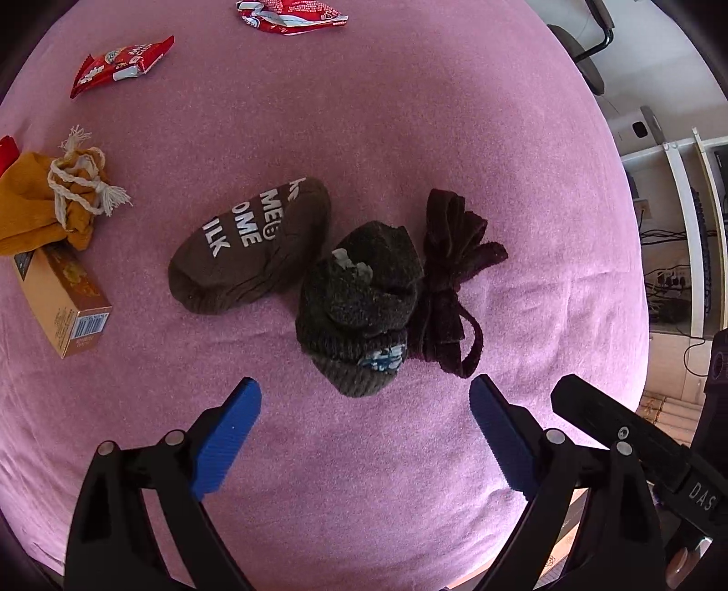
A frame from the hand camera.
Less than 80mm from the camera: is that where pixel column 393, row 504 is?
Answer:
no
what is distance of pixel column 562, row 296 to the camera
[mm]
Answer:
194mm
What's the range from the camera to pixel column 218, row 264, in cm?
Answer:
12.2cm
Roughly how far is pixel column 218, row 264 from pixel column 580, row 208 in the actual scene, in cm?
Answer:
30.4cm
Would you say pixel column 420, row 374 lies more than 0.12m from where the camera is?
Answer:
yes
